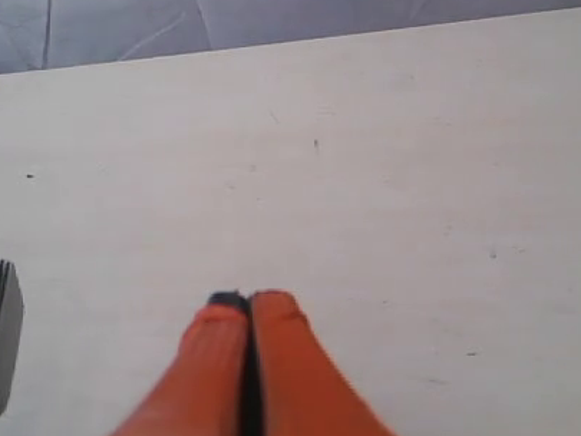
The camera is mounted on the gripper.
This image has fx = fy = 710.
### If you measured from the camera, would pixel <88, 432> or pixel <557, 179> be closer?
pixel <88, 432>

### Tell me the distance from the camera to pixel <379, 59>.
~0.689 metres

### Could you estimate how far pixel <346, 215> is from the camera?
~0.536 metres

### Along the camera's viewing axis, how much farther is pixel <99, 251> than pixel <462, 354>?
~0.117 metres

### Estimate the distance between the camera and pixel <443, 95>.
~0.628 metres

